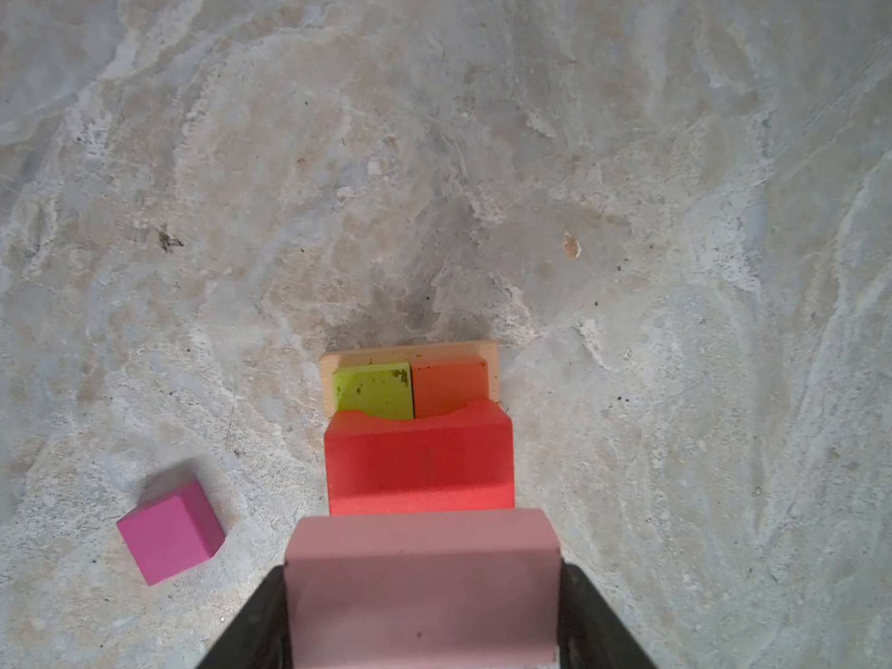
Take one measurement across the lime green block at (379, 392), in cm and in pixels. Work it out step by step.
Physical span: about 3.0 cm
Endpoints: (334, 395), (412, 390)
Apparent span = sqrt((412 - 334)^2 + (395 - 390)^2) = 78 px
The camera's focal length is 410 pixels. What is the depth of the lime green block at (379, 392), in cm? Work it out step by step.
Distance = focal length * physical span / apparent span = 410 * 3.0 / 78 = 15.8 cm
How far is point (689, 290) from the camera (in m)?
0.194
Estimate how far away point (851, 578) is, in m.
0.216
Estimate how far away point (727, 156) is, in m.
0.188
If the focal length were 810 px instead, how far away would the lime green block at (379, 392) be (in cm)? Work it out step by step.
Distance = focal length * physical span / apparent span = 810 * 3.0 / 78 = 31.2 cm
